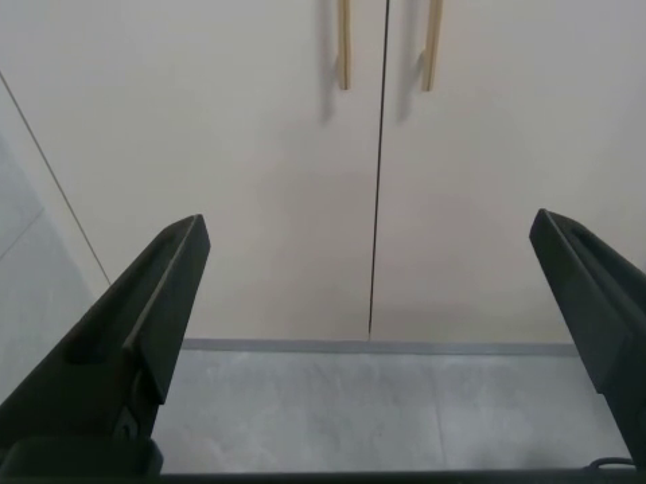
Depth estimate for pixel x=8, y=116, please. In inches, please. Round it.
Looks like 20in.

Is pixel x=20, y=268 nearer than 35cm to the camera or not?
no

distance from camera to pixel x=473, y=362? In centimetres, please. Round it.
Roughly 80cm.

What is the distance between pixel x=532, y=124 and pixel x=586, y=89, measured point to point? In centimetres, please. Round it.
approx 6cm

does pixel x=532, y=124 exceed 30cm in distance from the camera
yes

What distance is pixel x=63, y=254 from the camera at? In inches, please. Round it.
It's roughly 25in from the lens.

